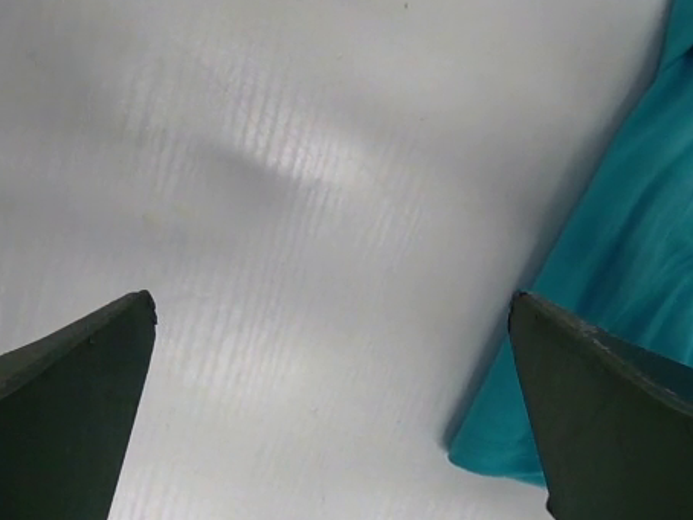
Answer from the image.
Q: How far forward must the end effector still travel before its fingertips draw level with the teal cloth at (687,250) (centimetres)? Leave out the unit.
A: 8.3
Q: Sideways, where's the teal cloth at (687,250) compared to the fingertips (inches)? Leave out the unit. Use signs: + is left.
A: -6.3
